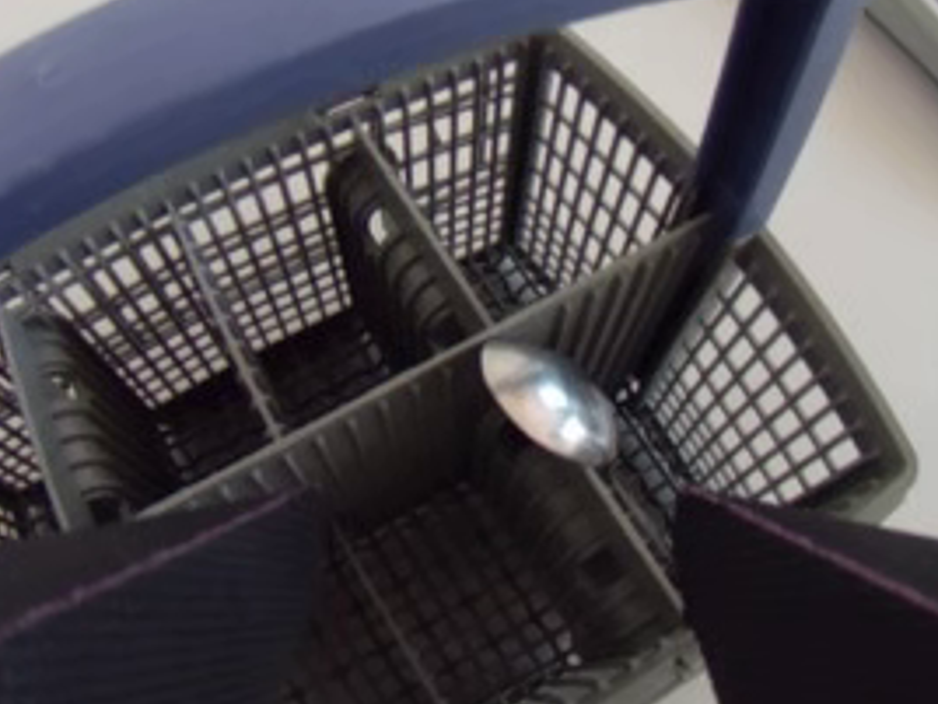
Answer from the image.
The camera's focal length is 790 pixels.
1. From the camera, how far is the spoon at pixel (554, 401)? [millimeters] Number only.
158
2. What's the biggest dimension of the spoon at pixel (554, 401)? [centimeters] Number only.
3.5
